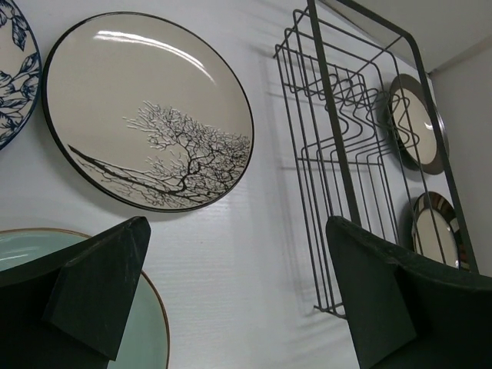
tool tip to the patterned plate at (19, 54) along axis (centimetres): 15.9
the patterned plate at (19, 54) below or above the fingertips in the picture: above
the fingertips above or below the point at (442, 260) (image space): above
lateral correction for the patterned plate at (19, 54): left
